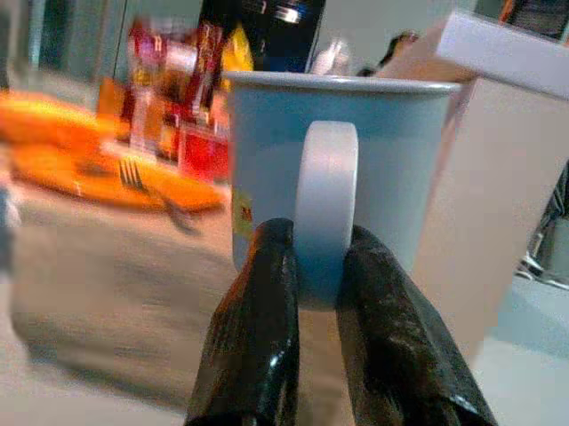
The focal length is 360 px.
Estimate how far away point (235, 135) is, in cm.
12.7
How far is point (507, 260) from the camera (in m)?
0.331
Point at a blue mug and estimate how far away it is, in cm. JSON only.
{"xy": [338, 169], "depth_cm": 8.3}
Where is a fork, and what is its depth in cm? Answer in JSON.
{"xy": [132, 176], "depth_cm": 45.1}
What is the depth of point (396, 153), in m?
0.108
